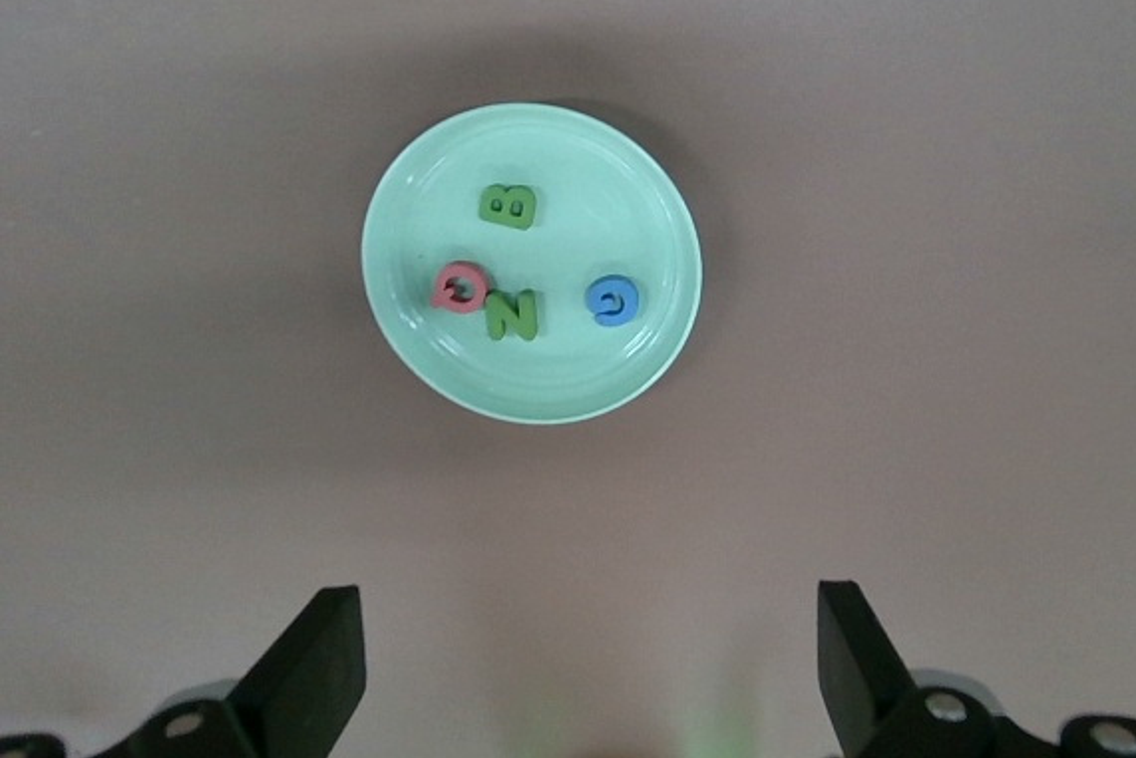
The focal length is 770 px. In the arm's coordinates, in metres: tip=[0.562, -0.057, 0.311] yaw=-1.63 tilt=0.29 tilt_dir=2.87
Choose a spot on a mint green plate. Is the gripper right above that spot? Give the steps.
Mint green plate: at (611, 217)
Spot straight below the gripper: (649, 213)
Offset right in the picture: about -0.022 m
Offset up in the picture: about -0.003 m
Picture right, in the arm's axes = (cos(yaw), sin(yaw)) = (cos(-1.63), sin(-1.63)) = (-0.059, -0.998)
Picture up, in the arm's axes = (-sin(yaw), cos(yaw)) = (0.998, -0.059)
Move = offset right * picture right + offset up * picture up = -0.022 * (-0.059, -0.998) + (-0.003) * (0.998, -0.059) = (-0.002, 0.022) m
New position = tip + move = (0.562, -0.057) + (-0.002, 0.022) = (0.560, -0.035) m
Distance to move = sqrt((-0.002)^2 + 0.022^2) = 0.022 m
Lined up (within 0.02 m)? 0.022 >= 0.02, so no
